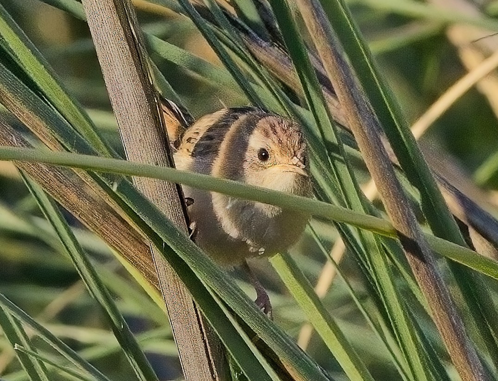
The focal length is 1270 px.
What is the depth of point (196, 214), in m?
0.396
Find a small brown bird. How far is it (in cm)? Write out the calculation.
Position in the image: (252, 165)
Opposite edges: (239, 108), (264, 311)
Size in the image = √((264 − 239)² + (311 − 108)²) = 205 px
Real size ≈ 6.5 cm
Depth = focal length × real size / size in the image = 1270 × 6.5 / 205 = 40.3 cm
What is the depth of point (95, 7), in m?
0.286
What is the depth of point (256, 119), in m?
0.429
